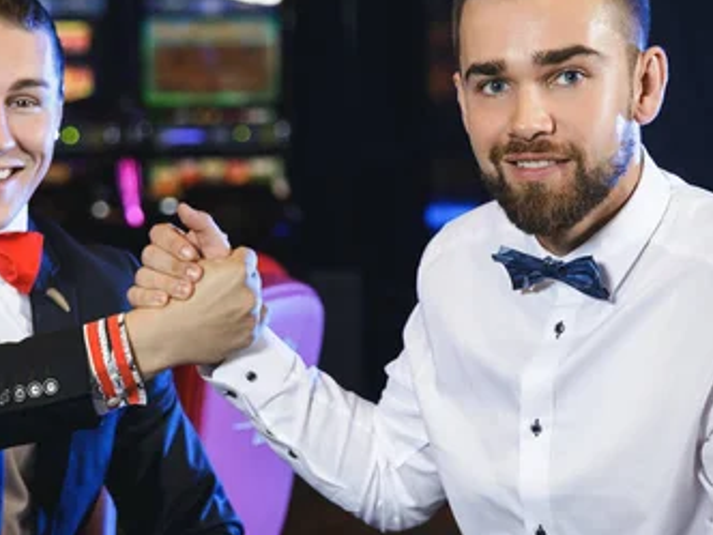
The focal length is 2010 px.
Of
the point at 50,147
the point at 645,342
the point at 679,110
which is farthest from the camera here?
the point at 679,110

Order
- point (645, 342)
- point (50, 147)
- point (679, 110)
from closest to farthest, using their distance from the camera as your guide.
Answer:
point (645, 342) < point (50, 147) < point (679, 110)

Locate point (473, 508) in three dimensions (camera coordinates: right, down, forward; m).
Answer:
(0.14, 0.28, 2.38)

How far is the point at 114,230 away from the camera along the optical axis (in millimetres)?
7946

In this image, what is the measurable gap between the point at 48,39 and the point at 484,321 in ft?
2.75

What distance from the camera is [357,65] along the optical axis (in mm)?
8276

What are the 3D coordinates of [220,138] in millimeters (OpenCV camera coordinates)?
(-548, -518, 8064)

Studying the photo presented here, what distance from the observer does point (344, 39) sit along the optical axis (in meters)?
8.26

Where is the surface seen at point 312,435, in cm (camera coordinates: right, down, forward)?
(-5, 21, 246)

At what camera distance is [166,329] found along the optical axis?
2479mm

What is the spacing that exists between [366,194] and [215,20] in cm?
94

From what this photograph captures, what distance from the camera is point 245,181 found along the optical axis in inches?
317

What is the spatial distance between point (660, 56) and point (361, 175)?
5982 mm

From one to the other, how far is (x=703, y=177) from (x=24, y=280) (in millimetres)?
4661

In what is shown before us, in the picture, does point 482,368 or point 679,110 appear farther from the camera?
point 679,110

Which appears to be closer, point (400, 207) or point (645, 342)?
point (645, 342)

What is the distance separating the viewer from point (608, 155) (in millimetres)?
2246

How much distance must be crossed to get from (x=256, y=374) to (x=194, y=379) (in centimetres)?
88

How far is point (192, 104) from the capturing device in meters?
8.10

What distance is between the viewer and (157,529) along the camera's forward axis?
9.47ft

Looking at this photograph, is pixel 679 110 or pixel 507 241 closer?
pixel 507 241

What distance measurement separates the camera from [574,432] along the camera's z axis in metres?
2.27

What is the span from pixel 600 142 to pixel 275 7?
19.7 ft
